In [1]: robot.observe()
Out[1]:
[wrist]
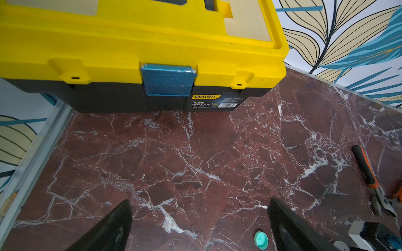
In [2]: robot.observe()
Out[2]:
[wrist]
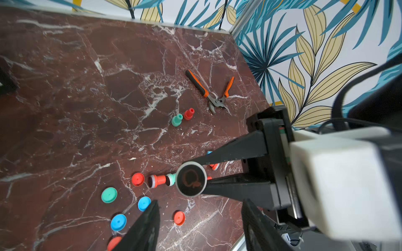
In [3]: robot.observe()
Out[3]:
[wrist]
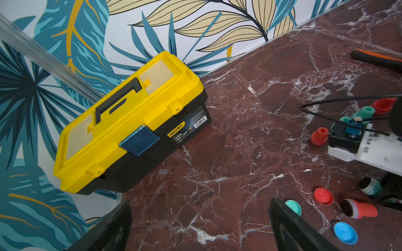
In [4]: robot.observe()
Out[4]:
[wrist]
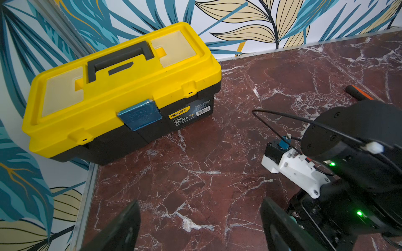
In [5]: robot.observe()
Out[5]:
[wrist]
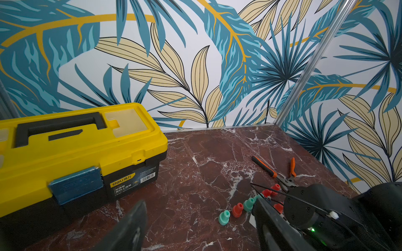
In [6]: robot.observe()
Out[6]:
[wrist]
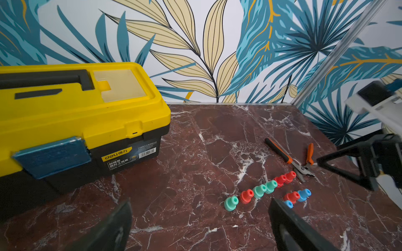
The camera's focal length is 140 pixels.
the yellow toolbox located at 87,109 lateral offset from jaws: 6.6 in to the left
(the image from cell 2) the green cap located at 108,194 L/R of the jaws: left
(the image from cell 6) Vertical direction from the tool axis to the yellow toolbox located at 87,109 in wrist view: up
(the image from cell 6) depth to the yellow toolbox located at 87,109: 8.1 in
